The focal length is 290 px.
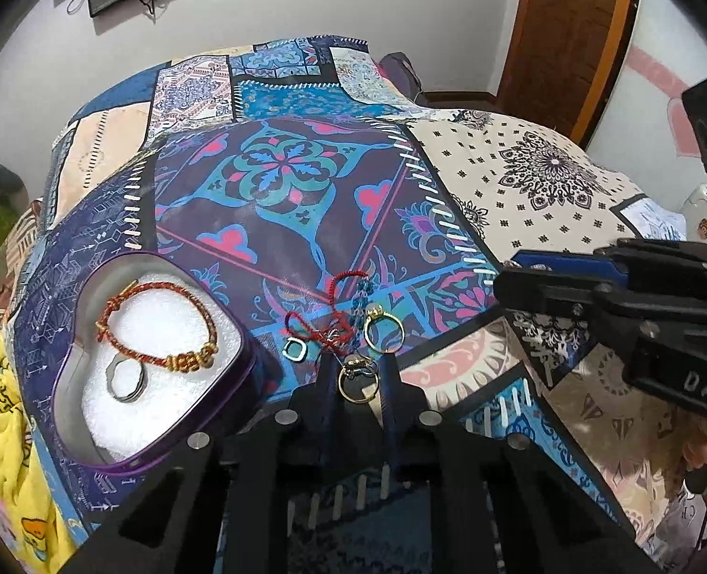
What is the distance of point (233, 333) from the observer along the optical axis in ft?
0.307

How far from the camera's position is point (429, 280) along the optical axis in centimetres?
15.7

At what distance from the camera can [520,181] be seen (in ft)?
0.642

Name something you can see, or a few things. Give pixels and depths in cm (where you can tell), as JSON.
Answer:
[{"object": "wooden door", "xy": [561, 49]}, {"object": "red-and-gold bracelet", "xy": [138, 316]}, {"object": "silver ring", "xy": [125, 380]}, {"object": "yellow blanket", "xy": [10, 410]}, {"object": "purple heart-shaped tin", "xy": [246, 363], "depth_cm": 9.3}, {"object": "gold ring", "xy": [380, 333]}]

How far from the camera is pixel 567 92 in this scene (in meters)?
1.021

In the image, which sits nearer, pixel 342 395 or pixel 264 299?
pixel 342 395

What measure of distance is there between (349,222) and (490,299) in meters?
0.092

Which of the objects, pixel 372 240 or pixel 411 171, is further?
pixel 411 171

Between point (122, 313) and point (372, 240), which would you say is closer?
point (122, 313)

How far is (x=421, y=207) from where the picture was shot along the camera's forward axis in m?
0.180

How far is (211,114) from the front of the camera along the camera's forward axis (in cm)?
38.7

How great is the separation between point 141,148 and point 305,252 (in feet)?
1.347

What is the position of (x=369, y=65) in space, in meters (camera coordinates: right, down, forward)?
(0.035, -0.528, 0.541)

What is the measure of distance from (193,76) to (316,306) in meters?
0.615

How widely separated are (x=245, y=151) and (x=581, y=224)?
0.240 metres

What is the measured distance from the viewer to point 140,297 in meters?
0.110

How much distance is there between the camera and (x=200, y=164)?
17.0 centimetres

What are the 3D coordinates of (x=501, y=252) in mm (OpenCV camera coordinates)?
(97, -23, 172)
